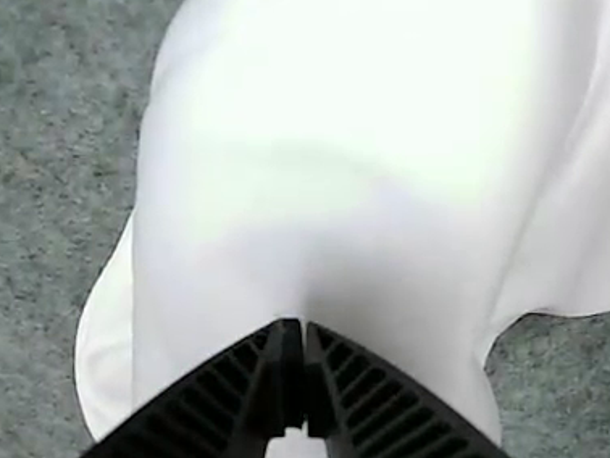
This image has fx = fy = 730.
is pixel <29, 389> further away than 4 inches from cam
Yes
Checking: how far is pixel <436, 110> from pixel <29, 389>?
Around 5.6 inches
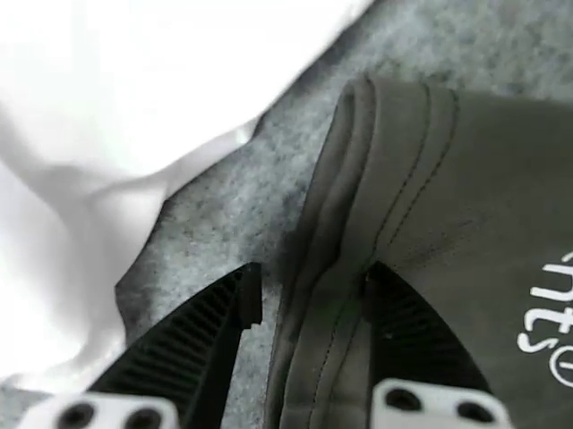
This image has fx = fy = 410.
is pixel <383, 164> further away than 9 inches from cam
No
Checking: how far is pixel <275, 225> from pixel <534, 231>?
Around 2.8 inches
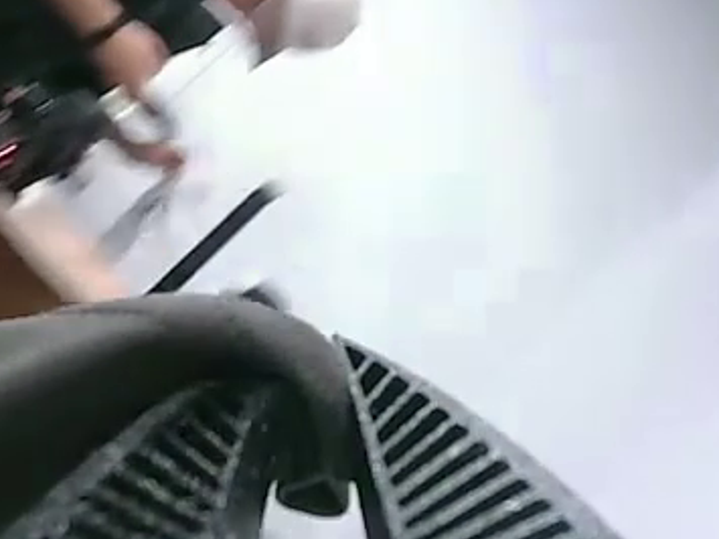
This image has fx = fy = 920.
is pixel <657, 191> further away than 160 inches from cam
No
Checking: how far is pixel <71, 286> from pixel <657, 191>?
Around 56.4 inches
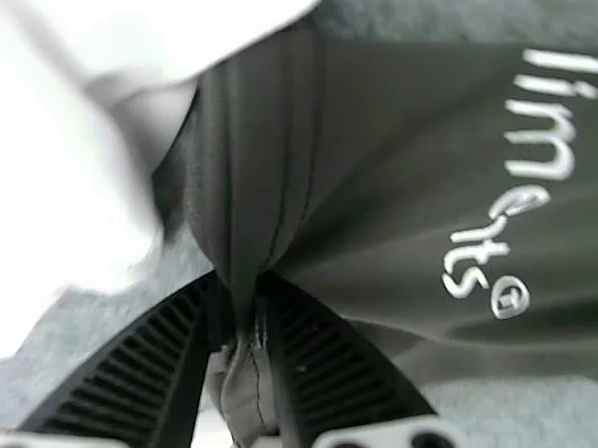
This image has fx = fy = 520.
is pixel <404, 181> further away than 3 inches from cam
Yes
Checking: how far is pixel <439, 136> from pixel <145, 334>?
Around 3.5 inches
